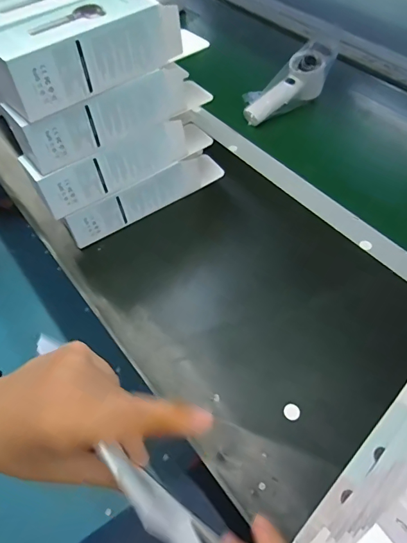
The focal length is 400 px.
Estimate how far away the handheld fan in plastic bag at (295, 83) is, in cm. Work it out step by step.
Opposite edges: (247, 123), (336, 49)
Actual size ≈ 19.0 cm
Apparent size = √((336 - 247)² + (123 - 49)²) = 116 px
Depth = focal length × actual size / apparent size = 400 × 19.0 / 116 = 65.5 cm
